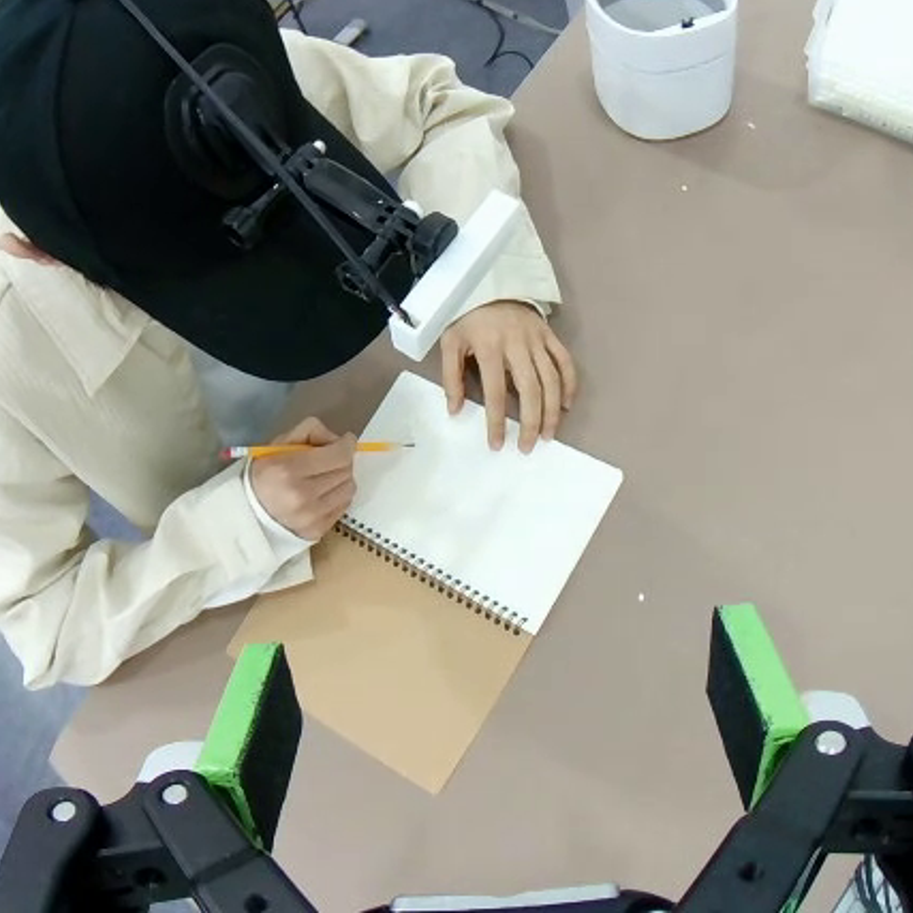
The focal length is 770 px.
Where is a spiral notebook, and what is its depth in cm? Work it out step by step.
Location: (454, 554)
Opposite edges: (329, 727), (516, 427)
Size in pixels = sqrt((516 - 329)^2 + (727 - 427)^2) = 354 px
True size: about 27.8 cm
Depth = focal length * true size / size in pixels = 770 * 27.8 / 354 = 60.5 cm
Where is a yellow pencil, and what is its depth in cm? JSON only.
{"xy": [287, 447], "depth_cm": 56.9}
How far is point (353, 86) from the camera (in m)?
0.644
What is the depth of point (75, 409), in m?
0.559
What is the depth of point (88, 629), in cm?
56.2
